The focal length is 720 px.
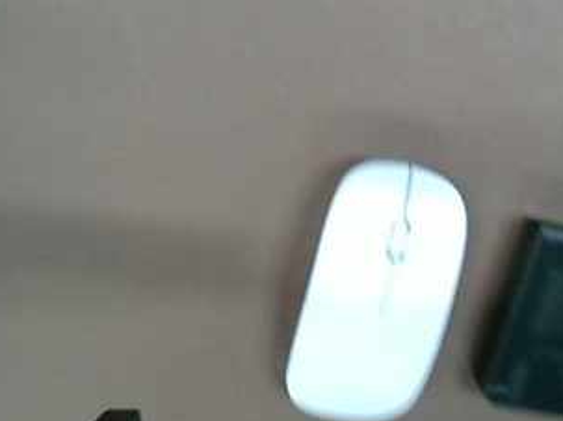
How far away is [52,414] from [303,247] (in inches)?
4.79

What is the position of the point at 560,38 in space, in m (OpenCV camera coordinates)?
(0.112, -0.070, 0.274)

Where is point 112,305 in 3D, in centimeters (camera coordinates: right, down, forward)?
(-6.5, 3.7, 29.9)

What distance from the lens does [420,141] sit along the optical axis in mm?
284

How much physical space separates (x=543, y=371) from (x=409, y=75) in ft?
0.454

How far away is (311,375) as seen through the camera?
0.292 metres

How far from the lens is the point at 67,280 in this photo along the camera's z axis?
29.6cm

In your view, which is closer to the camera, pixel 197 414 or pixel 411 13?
pixel 411 13

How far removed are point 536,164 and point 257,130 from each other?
0.115 m

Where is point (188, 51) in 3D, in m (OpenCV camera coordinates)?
(-0.033, -0.059, 0.272)

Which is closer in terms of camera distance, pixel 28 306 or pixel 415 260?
pixel 415 260

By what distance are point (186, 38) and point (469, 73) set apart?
0.357ft

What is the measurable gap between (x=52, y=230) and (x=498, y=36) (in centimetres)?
18.7

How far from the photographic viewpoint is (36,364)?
30.5 cm

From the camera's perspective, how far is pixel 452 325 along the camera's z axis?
307 millimetres

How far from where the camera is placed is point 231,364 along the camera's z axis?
12.15 inches

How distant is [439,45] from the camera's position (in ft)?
0.898

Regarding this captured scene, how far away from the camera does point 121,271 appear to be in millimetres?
295

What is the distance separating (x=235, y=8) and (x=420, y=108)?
0.080 meters

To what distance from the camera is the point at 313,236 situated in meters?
0.294
